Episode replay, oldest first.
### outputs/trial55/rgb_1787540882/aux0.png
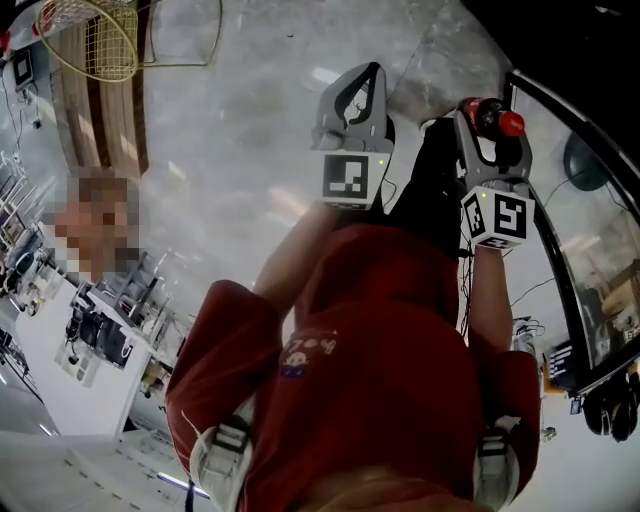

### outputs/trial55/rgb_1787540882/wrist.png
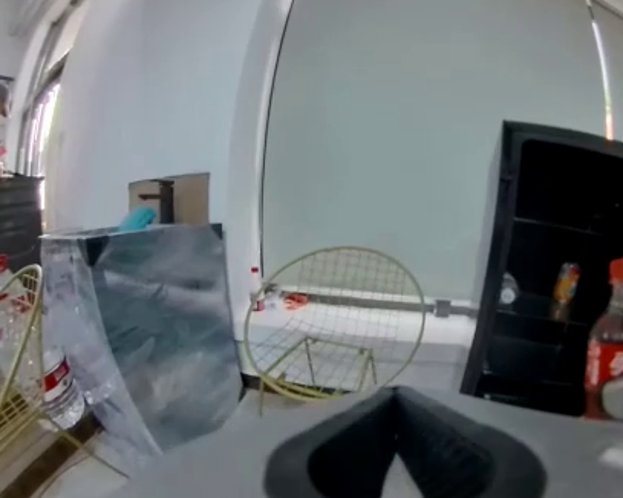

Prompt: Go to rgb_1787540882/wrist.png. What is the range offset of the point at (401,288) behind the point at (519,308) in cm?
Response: 55.5 cm.

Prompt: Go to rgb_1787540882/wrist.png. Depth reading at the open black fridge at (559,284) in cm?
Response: 40.4 cm.

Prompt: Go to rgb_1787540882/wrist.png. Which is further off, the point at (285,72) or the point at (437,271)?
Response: The point at (285,72).

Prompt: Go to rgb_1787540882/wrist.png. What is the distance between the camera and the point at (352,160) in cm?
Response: 98.9 cm.

